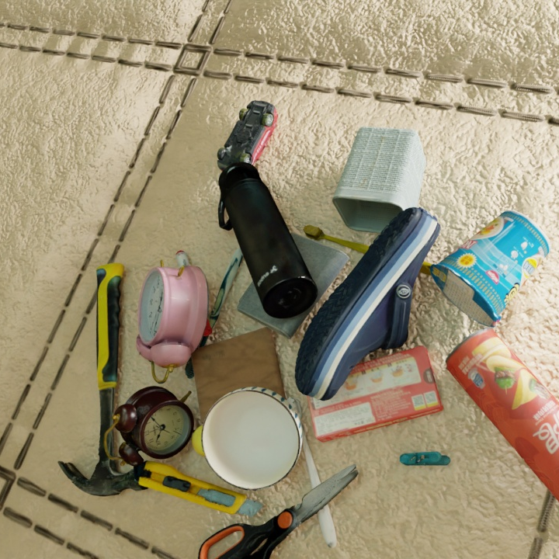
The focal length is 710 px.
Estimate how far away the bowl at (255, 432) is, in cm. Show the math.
Edge pixels: (194, 439), (303, 439)
True size parallel to the image plane ≈ 12.8 cm
Apparent size = 303 - 194 = 109 px
Depth = focal length × true size / apparent size = 710 × 12.8 / 109 = 83.4 cm
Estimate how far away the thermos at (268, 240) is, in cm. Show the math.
Edge pixels: (224, 169), (299, 314)
True size parallel to the image plane ≈ 21.0 cm
Apparent size = √((299 - 224)² + (314 - 169)²) = 163 px
Depth = focal length × true size / apparent size = 710 × 21.0 / 163 = 91.5 cm
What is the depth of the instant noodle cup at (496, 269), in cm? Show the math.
Edge pixels: (530, 220), (455, 306)
True size parallel to the image plane ≈ 12.9 cm
Apparent size = √((530 - 455)² + (306 - 220)²) = 114 px
Depth = focal length × true size / apparent size = 710 × 12.9 / 114 = 80.3 cm
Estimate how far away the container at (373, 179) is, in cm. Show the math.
Edge pixels: (377, 127), (377, 233)
True size parallel to the image plane ≈ 13.3 cm
Apparent size = 233 - 127 = 106 px
Depth = focal length × true size / apparent size = 710 × 13.3 / 106 = 89.1 cm
